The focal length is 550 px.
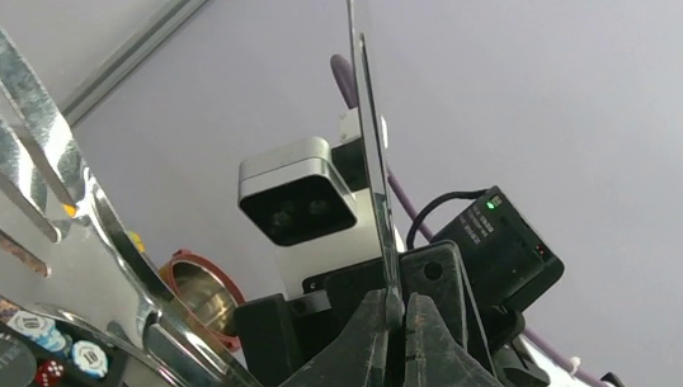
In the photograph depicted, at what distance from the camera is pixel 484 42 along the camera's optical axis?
801mm

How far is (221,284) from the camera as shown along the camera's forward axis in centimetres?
80.2

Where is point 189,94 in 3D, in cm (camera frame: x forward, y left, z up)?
(89.0, 23.0, 15.0)

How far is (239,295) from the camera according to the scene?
81.5 cm

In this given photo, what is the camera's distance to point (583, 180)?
2.573 feet

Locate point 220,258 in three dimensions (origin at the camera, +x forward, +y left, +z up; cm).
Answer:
(89.5, 19.0, -10.5)

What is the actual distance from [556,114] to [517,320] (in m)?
0.551

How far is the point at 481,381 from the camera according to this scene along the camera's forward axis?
0.274ft

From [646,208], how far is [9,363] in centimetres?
79.7

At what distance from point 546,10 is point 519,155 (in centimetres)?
20.8

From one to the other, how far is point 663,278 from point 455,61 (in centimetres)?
45.2

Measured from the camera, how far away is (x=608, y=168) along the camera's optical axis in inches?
30.53

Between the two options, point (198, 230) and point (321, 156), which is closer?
point (321, 156)

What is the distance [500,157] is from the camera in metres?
0.805

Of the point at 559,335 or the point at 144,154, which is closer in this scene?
the point at 559,335

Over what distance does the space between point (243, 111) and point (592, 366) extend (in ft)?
2.191

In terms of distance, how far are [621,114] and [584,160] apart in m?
0.083

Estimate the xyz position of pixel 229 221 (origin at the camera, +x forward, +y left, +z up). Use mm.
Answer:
(889, 174, -46)

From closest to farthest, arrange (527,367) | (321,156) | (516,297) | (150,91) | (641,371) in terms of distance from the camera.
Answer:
(321,156)
(516,297)
(527,367)
(641,371)
(150,91)

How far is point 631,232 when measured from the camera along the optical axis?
775 millimetres

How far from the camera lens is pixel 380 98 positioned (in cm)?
83.5

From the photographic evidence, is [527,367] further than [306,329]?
Yes

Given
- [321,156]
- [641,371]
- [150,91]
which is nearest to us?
[321,156]
